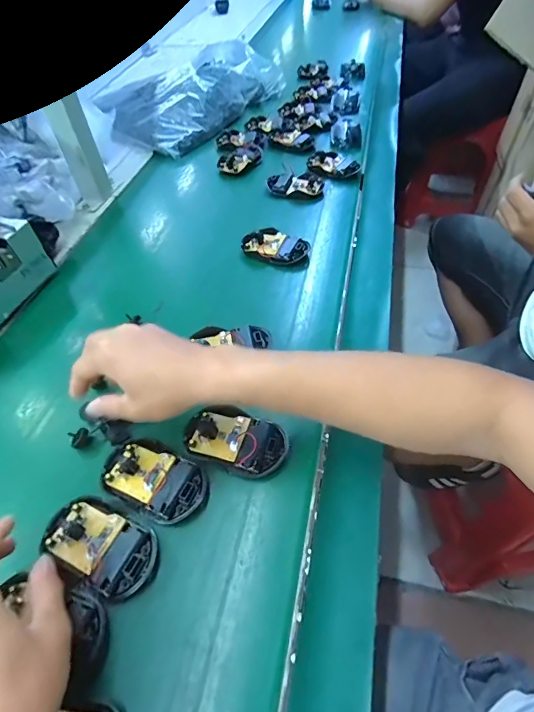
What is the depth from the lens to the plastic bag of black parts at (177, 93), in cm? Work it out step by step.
Edges: (113, 138), (273, 62)
Physical size parallel to the image plane: about 37.8 cm
Size in pixels = sqrt((273 - 113)^2 + (138 - 62)^2) = 177 px
Focal length: about 390 px
Distance = focal length * physical size / size in pixels = 390 * 37.8 / 177 = 83.3 cm
